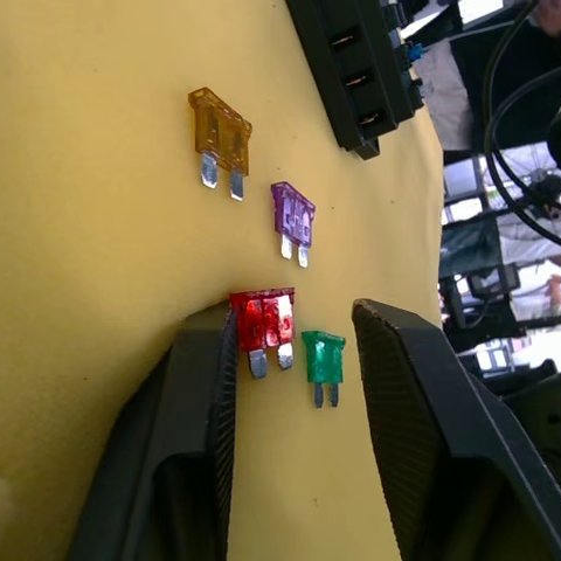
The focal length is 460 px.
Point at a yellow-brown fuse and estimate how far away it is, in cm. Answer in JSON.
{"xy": [219, 136], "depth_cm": 10.5}
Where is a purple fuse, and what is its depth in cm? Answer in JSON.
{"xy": [292, 216], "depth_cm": 13.3}
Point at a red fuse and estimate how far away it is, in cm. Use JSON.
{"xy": [263, 324], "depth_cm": 10.3}
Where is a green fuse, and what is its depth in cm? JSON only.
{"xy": [321, 361], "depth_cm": 12.6}
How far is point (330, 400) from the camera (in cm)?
13.4
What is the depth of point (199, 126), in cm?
10.2
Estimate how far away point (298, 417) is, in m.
0.12
